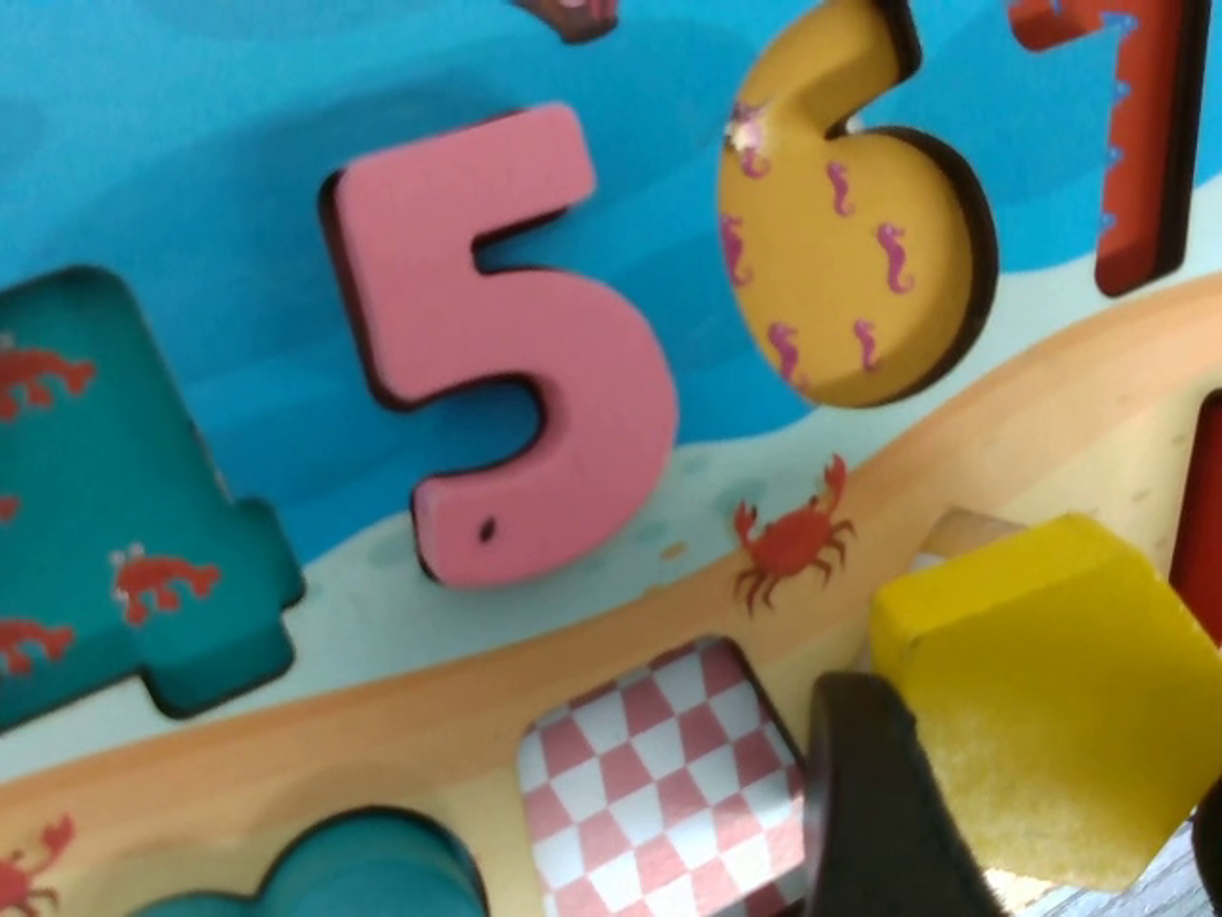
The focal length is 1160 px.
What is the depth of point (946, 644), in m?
0.11
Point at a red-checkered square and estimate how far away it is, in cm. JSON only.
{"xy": [657, 772], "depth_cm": 12.9}
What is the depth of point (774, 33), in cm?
11.8
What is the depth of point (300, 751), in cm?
11.2
